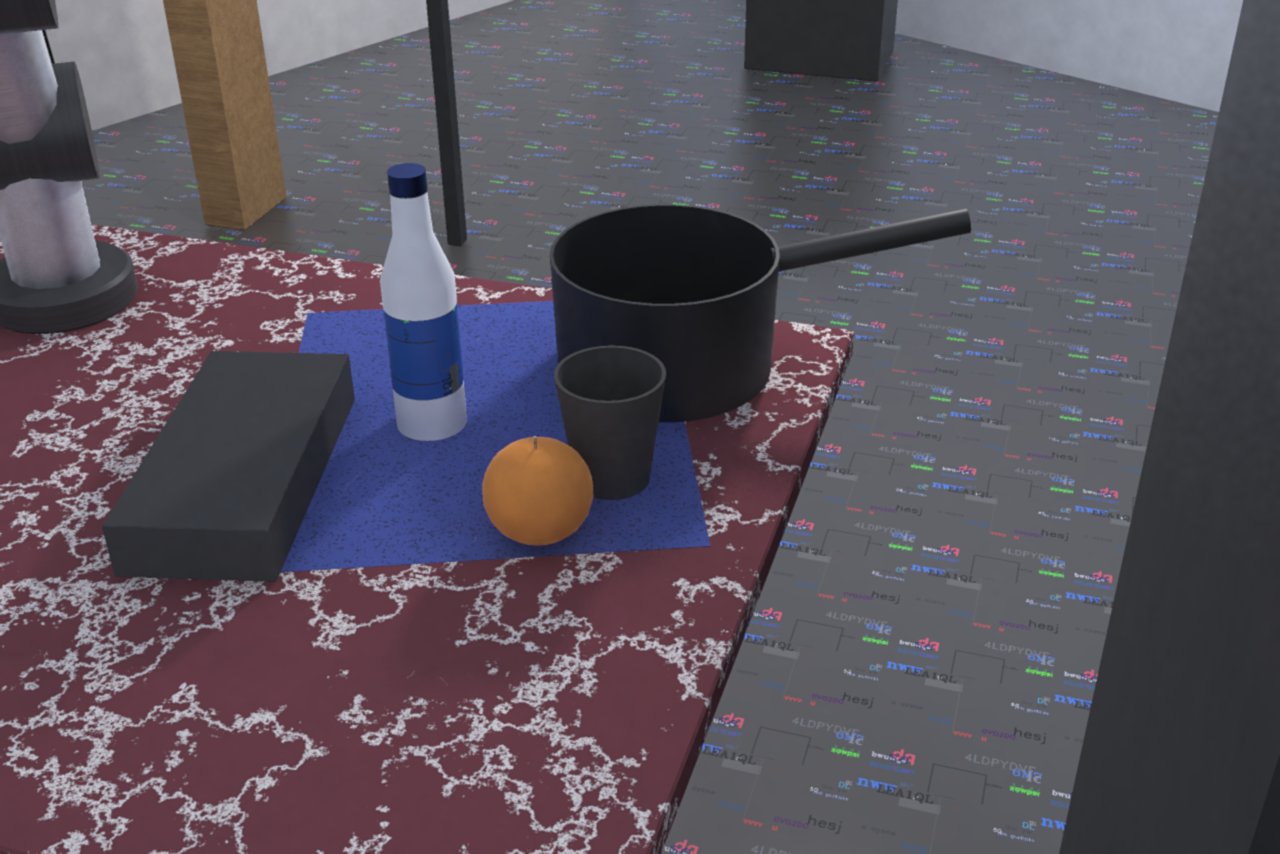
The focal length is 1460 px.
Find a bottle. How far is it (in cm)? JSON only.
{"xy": [421, 316], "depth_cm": 116.4}
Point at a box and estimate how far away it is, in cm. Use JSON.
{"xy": [232, 469], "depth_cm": 111.0}
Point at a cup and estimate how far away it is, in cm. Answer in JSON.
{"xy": [612, 425], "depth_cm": 110.3}
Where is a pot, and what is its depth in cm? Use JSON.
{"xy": [696, 267], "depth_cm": 137.5}
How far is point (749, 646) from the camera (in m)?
2.108
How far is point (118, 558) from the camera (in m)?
1.067
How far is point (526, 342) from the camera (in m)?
1.368
